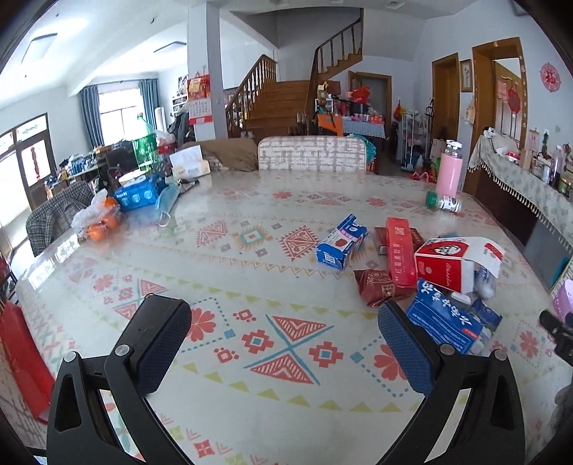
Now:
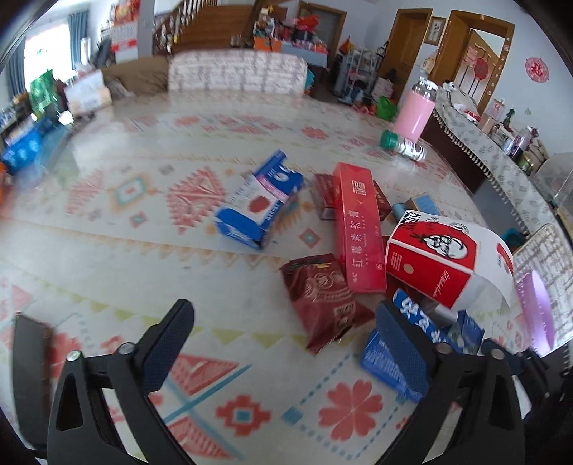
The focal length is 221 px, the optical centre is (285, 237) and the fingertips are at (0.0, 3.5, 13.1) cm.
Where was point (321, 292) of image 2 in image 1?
[375, 279]
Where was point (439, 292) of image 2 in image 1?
[449, 280]
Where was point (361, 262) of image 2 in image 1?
[400, 270]
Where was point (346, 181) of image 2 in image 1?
[391, 227]
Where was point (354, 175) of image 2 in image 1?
[397, 224]
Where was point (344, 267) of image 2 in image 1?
[390, 274]
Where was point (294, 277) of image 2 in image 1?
[361, 277]
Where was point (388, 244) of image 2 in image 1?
[415, 257]
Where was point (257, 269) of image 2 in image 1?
[340, 279]
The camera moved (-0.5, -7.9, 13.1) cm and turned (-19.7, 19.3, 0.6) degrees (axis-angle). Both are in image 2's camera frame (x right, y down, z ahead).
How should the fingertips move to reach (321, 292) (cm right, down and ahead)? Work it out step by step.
In image 1: (375, 279)
Lens distortion: small
Without the rotation = (375, 279) rotated by (19.7, -19.3, -0.6) degrees = (295, 201)
Parallax in y = 201 − 292 = -91 px
Pixels from centre = 201 − 237 = -36 px
Depth = (focal length × move down − pixels from centre × move ahead) / parallax = (221 × (-7.9) − (-36) × 13.1) / (-91) = (-1745.9 − (-471.6)) / (-91) = -1274.3 / (-91) = 14.0 cm
Right of the camera = (x − centre x) × depth / focal length = (321 − 285) × 14.0 / 221 = 2.3 cm
Down from the camera = (y − centre y) × depth / focal length = (292 − 237) × 14.0 / 221 = 3.5 cm
From the fingertips = (right, down, depth) − fingertips = (2.3, 3.5, 14.0) − (0.0, 3.5, 13.1) = (2.3, 0.0, 0.9) cm
Is that point where the fingertips would close? maybe
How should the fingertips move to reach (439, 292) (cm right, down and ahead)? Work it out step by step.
In image 1: (449, 280)
Lens distortion: large, but it mostly cancels out here
Without the rotation = (449, 280) rotated by (19.7, -19.3, -0.6) degrees = (353, 201)
Parallax in y = 201 − 292 = -91 px
Pixels from centre = 201 − 237 = -36 px
Depth = (focal length × move down − pixels from centre × move ahead) / parallax = (221 × (-7.9) − (-36) × 13.1) / (-91) = (-1745.9 − (-471.6)) / (-91) = -1274.3 / (-91) = 14.0 cm
Right of the camera ≈ 12.2 cm
Down from the camera ≈ 4.3 cm
From the fingertips = (right, down, depth) − fingertips = (12.2, 4.3, 14.0) − (0.0, 3.5, 13.1) = (12.2, 0.8, 0.9) cm
Is that point where the fingertips would close? no
